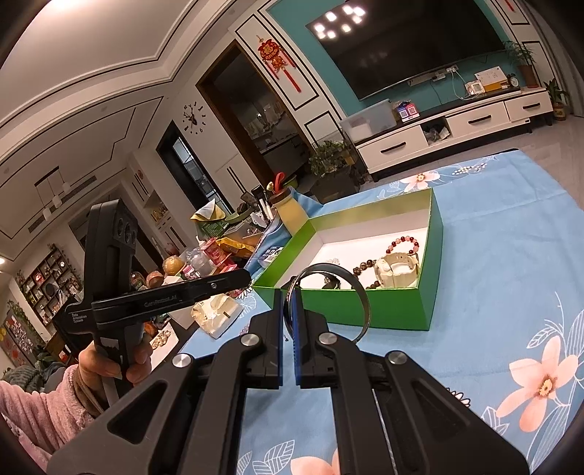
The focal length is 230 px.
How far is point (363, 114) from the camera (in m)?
1.59
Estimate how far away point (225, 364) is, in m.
0.07
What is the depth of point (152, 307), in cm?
13.1
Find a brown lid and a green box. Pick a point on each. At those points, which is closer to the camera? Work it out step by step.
Brown lid: pixel (284, 193), depth ≈ 58.5 cm
Green box: pixel (400, 309), depth ≈ 20.2 cm
Compare the depths: 20.2 < 58.5
Closer to the camera: green box
